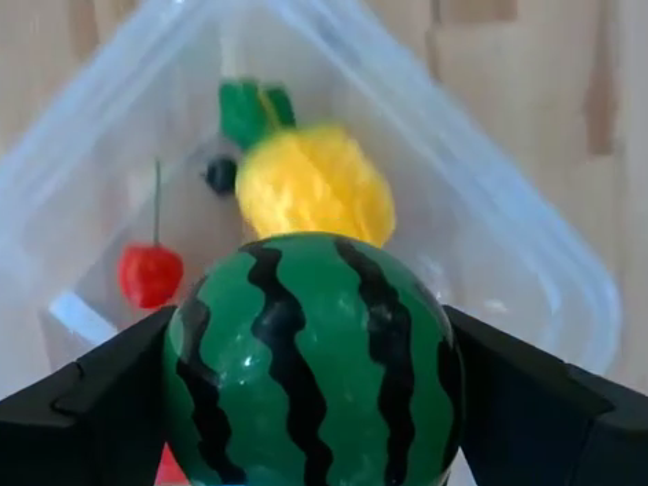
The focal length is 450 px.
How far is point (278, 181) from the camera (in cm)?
14.4
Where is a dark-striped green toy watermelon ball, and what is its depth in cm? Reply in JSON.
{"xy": [315, 383], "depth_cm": 7.0}
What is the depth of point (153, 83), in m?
0.181
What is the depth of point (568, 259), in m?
0.215
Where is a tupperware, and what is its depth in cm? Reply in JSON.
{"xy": [0, 303], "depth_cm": 18.1}
